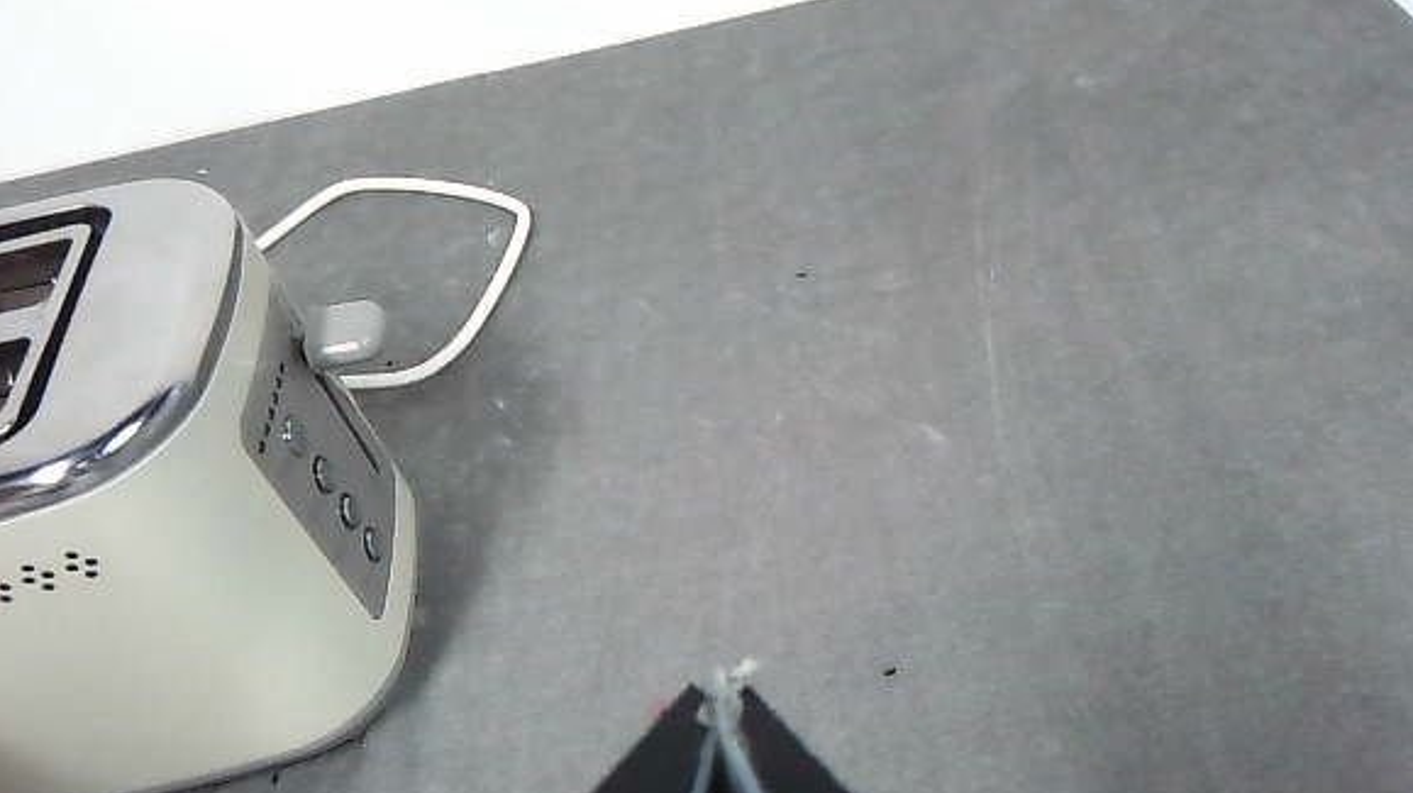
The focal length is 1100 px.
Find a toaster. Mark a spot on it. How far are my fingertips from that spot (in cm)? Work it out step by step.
Where the fingertips would meet: pixel (735, 706), depth ≈ 13.4 cm
Toaster: pixel (135, 547), depth ≈ 32.7 cm
Forward = object depth - fingertip depth = 32.7 - 13.4 = 19.3 cm
Right of the fingertips ≈ -17.8 cm
Down from the fingertips ≈ -1.0 cm
Straight-line distance = √(forward² + right² + down²) = √(19.3² + (-17.8)² + (-1.0)²) = 26.3 cm
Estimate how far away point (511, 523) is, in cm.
50.1
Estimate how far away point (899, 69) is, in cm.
67.8
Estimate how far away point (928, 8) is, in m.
0.718
